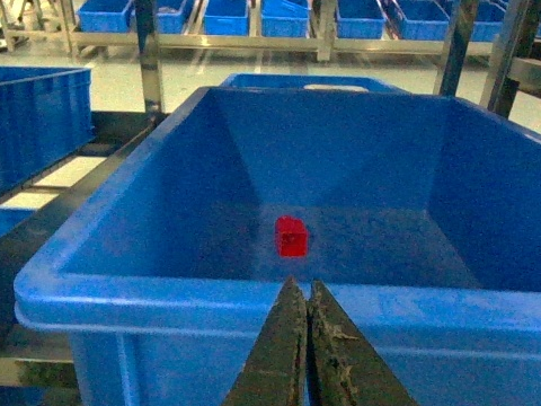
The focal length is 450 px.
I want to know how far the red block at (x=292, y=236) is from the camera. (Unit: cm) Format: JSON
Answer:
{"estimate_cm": 53.4}
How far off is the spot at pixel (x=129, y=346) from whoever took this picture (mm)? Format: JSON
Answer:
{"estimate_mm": 185}
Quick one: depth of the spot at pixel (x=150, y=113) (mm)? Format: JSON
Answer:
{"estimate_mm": 1039}
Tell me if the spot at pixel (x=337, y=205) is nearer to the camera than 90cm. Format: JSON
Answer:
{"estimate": true}
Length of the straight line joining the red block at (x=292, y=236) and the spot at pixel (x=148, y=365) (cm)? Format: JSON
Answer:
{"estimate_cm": 35.2}
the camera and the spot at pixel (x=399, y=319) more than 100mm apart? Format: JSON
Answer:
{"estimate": true}
